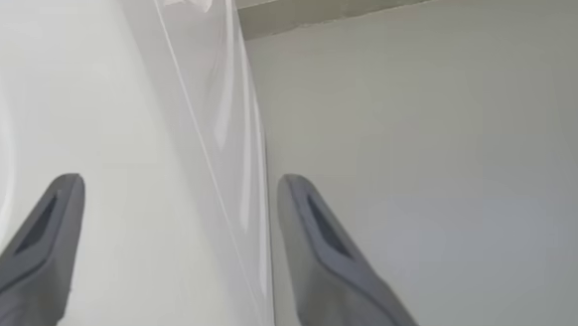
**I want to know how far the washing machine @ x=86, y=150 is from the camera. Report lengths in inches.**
8 in

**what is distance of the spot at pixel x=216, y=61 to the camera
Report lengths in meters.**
0.37 m

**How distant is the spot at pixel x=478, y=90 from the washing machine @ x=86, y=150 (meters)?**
0.61 m

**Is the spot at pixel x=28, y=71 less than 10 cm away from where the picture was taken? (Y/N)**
N

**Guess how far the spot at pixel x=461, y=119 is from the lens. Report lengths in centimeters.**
68 cm

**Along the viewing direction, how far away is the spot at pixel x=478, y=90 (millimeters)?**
714 mm

